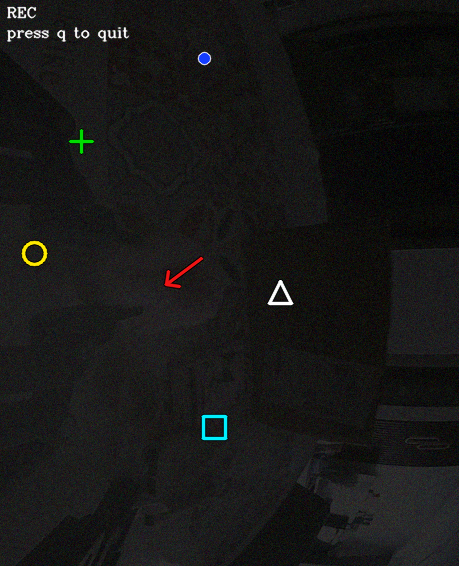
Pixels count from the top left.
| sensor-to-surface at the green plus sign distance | 12.6 centimetres |
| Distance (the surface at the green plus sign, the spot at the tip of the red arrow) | 11.1 centimetres |
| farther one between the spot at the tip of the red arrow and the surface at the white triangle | The surface at the white triangle |
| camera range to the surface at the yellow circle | 10.8 centimetres |
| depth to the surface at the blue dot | 22.6 centimetres |
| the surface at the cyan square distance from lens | 23.6 centimetres |
